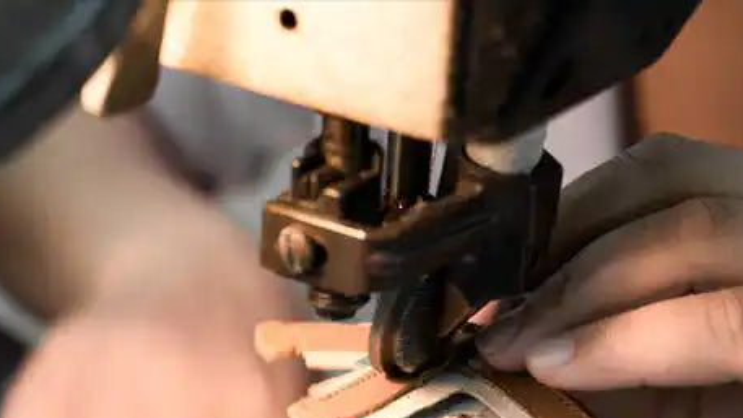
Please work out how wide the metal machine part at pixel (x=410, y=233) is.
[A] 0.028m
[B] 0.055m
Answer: B
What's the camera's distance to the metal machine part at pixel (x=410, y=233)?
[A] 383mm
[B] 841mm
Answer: A
